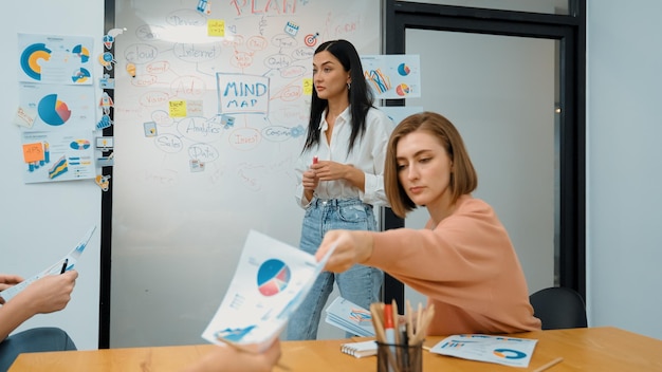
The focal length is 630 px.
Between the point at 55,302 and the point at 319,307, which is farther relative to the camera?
the point at 319,307

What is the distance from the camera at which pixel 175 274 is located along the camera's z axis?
2.98 metres

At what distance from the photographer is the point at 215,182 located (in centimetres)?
301

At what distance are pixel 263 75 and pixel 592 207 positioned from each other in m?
2.01

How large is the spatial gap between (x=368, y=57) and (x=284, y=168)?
2.33 ft

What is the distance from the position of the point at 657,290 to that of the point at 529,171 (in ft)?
3.00

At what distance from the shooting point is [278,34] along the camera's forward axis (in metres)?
3.10

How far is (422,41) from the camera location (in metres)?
3.37

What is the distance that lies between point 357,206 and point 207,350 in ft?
4.32

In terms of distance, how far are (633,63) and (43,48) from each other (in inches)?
119

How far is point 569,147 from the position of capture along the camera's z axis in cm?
362

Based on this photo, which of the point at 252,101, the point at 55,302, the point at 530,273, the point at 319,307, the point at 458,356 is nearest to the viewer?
the point at 458,356

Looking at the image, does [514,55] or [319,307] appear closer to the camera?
[319,307]

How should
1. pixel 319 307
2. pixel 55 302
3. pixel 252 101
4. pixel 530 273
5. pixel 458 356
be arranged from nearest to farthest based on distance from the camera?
pixel 458 356
pixel 55 302
pixel 319 307
pixel 252 101
pixel 530 273

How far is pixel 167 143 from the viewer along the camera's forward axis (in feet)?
9.68

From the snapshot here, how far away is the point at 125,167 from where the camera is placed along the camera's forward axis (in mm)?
2902

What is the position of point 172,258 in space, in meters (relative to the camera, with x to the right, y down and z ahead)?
(-0.74, 0.34, 2.98)

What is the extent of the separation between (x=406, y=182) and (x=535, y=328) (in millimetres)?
477

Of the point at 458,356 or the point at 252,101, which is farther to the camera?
the point at 252,101

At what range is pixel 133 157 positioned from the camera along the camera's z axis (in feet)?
9.53

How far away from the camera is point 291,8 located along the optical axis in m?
3.12

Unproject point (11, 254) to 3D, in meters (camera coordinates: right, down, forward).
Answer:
(-1.37, 0.29, 2.72)

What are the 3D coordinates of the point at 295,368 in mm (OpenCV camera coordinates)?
(-64, 327, 1137)
